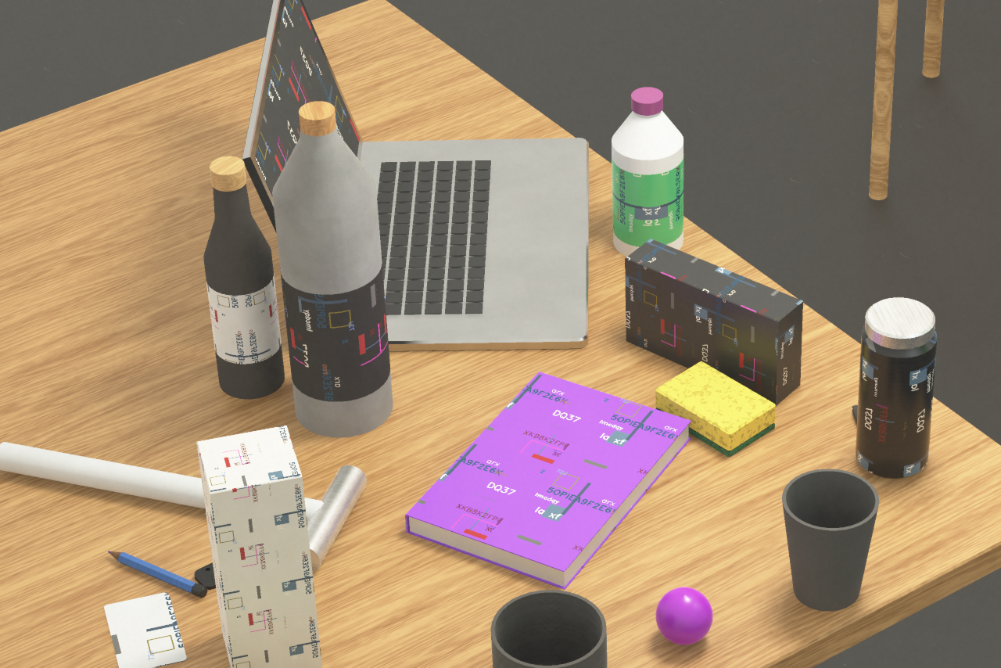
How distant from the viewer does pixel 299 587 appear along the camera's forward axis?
208.5 centimetres

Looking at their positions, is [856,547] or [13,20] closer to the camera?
[856,547]

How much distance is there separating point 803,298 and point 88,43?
141.1 centimetres

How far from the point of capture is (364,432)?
238.2cm

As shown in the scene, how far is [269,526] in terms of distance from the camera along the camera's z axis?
6.705 feet

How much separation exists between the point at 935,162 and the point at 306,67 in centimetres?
182.6

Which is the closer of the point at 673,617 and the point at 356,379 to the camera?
the point at 673,617

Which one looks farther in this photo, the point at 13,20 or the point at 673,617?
the point at 13,20

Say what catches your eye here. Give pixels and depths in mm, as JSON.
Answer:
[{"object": "box", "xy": [260, 549], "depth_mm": 2054}, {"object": "hammer", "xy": [181, 487], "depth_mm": 2296}]

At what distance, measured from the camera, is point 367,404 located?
2368mm

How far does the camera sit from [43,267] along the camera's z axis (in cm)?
261.4

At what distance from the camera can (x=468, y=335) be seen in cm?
247.5

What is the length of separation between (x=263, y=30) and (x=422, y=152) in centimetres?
196.0

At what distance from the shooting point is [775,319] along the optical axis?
2338 mm

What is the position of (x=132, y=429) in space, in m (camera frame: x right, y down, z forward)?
(-0.328, 0.085, 2.402)

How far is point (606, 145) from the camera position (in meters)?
4.292

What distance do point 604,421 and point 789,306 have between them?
0.626ft

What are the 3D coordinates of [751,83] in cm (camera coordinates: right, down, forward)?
(41.2, -41.2, 443.0)
